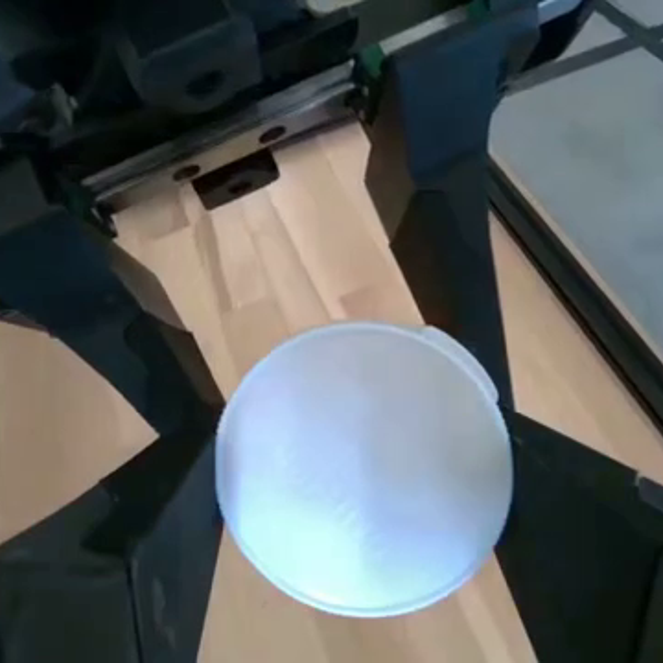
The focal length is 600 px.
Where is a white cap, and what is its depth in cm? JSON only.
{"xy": [367, 459], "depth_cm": 8.6}
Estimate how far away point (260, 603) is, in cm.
35.4
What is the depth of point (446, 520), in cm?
8.5
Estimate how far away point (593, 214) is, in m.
1.49
